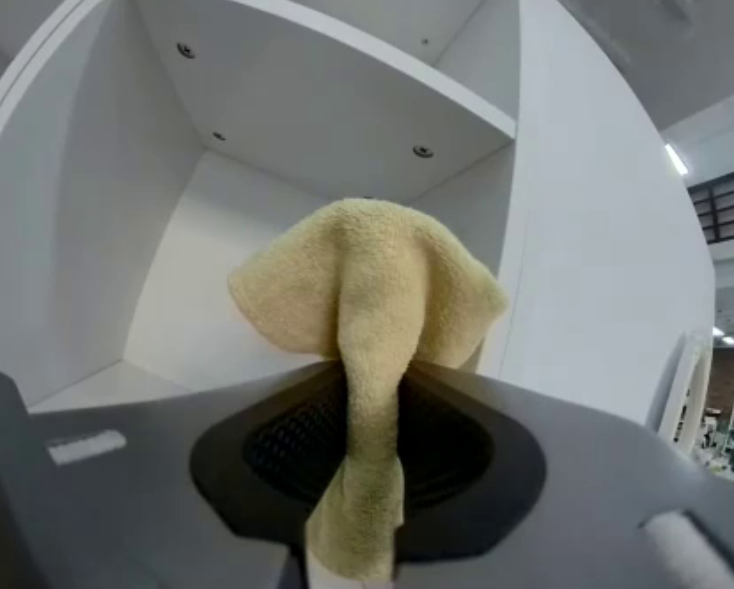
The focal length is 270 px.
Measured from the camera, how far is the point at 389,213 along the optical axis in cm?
9.3

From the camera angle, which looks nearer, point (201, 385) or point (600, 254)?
point (201, 385)

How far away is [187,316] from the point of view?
0.980 feet

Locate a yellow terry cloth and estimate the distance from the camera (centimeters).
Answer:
(364, 290), 9.9 centimeters

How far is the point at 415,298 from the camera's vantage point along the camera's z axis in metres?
0.101

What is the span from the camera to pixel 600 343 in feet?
1.549

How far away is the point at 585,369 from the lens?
0.458m

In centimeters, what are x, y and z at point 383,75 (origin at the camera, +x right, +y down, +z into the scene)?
(0.8, -11.3, 10.9)

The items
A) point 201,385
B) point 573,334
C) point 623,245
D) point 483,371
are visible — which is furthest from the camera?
point 623,245

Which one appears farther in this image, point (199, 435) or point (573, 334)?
point (573, 334)

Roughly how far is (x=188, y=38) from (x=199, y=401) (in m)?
0.201

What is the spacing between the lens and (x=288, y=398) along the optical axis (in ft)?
0.257

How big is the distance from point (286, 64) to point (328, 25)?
40mm

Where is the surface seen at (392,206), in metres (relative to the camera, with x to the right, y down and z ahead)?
(0.009, -0.032, 0.094)

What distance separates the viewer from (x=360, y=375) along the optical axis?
10.1 cm

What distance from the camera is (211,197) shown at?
294mm

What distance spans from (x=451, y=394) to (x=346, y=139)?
0.185 meters

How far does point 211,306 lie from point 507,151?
338 mm
